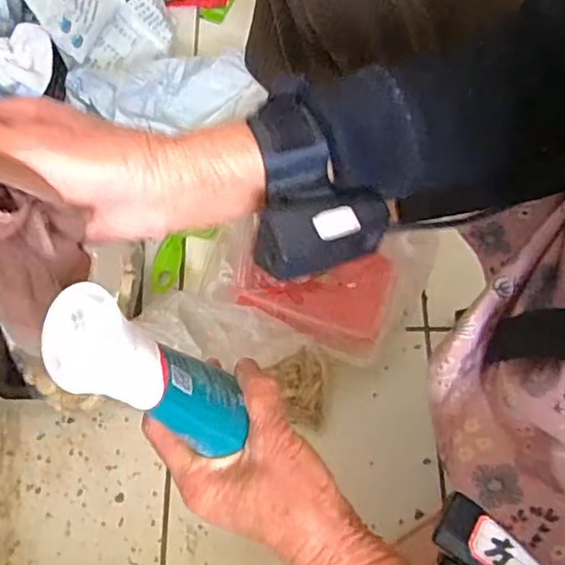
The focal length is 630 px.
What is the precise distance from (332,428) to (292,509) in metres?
0.42

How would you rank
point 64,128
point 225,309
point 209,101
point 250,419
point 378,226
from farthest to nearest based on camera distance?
1. point 209,101
2. point 225,309
3. point 250,419
4. point 378,226
5. point 64,128

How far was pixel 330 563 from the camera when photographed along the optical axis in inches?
12.99

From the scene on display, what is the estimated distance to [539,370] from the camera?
1.262 ft

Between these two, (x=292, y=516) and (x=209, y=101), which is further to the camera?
(x=209, y=101)

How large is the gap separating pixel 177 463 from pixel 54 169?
0.588 ft

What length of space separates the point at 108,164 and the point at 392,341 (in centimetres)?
52.8

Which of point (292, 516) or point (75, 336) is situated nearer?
point (75, 336)

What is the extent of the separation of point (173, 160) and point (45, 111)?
0.07m

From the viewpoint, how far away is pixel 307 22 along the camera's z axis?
1.476 ft

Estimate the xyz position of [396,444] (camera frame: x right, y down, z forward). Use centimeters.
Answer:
(13.0, 18.3, 75.4)

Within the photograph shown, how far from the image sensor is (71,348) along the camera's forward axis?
11.06 inches

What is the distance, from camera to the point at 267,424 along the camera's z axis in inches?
14.22

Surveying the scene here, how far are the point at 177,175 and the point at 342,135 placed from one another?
8.7 cm

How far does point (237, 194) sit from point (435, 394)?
0.22 m

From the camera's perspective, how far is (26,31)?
69.5cm

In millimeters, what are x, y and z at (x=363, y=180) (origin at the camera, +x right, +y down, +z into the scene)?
(43, -55, 332)

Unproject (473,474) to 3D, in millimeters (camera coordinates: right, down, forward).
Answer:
(133, 132, 462)

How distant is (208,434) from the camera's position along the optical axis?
0.35 meters

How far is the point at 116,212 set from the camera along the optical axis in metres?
0.31

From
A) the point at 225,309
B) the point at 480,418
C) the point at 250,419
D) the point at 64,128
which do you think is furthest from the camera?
the point at 225,309

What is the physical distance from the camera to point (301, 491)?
34.1 cm

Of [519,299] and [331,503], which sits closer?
[331,503]
